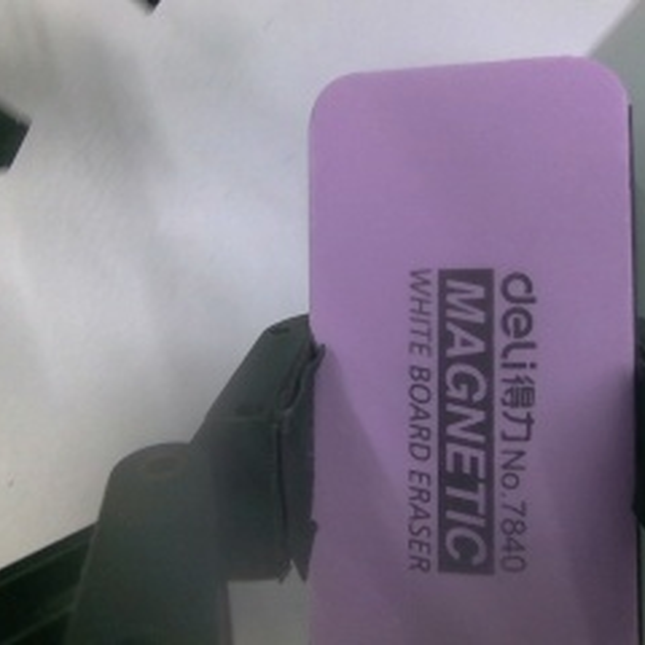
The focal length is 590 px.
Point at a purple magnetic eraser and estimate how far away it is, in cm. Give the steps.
Position in the image: (474, 552)
Opposite edges: (329, 352), (632, 352)
Size in pixels = 632 - 329 = 303 px
Physical size ~ 4.6 cm
Depth = focal length * physical size / size in pixels = 590 * 4.6 / 303 = 9.0 cm
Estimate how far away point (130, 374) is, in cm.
18.0
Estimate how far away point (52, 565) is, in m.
0.064
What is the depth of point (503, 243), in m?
0.088
